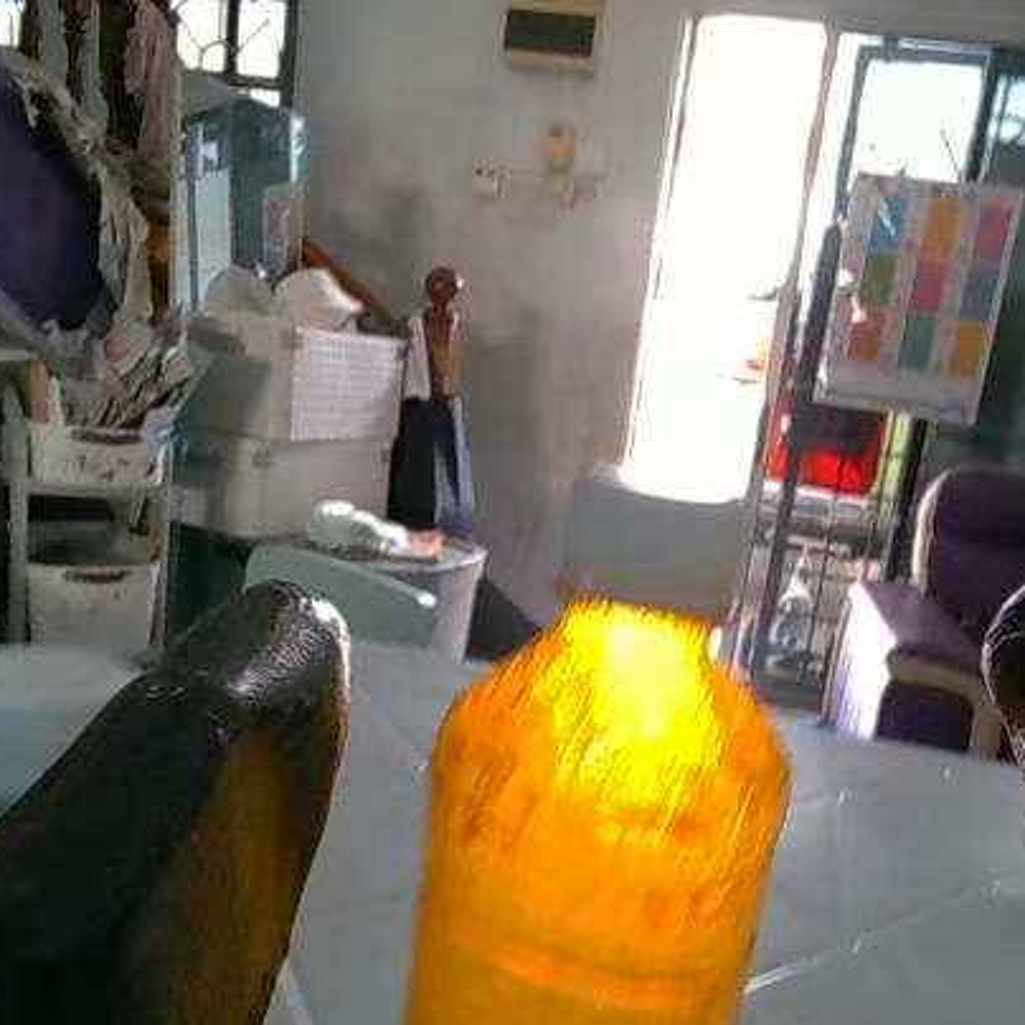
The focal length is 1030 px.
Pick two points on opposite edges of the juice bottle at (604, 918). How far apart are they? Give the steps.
Physical size ≈ 4.6 cm
Edge pixels: (421, 897), (756, 937)
Apparent size = √((756 - 421)² + (937 - 897)²) = 337 px
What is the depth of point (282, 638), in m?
0.086
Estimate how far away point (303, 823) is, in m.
0.083
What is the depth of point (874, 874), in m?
0.502
